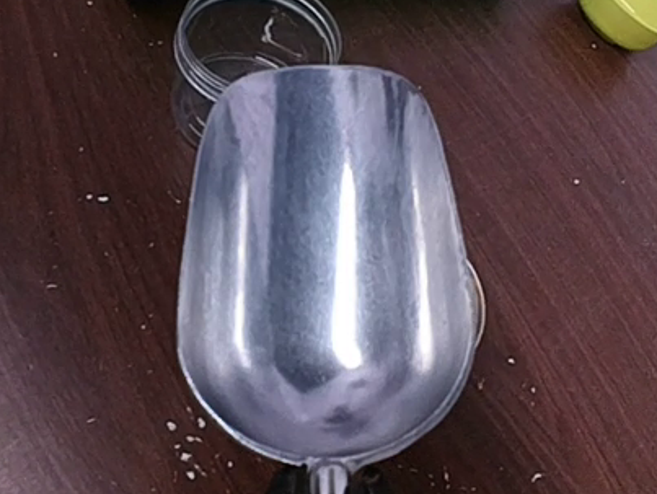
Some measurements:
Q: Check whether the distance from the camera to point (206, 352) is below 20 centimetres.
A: yep
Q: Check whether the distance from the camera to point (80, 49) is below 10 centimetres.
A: nope
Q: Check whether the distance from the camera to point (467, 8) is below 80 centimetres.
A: yep
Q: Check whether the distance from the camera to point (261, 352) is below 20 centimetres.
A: yep
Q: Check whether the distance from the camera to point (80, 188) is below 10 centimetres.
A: nope
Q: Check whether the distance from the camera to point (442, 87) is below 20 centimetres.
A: nope
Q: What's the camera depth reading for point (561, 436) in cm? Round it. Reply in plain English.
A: Point (561, 436) lies at roughly 28 centimetres from the camera.
